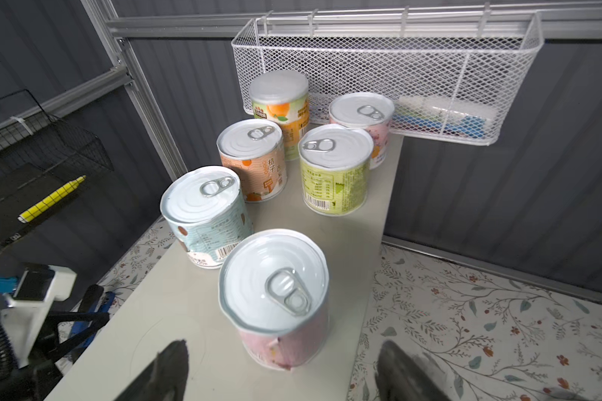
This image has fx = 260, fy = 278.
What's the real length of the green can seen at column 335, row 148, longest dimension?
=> 9.5 cm.
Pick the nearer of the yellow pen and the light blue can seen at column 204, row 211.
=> The light blue can.
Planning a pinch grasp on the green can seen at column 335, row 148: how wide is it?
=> 6.8 cm.
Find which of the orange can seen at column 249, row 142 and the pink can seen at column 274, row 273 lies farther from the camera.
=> The orange can.
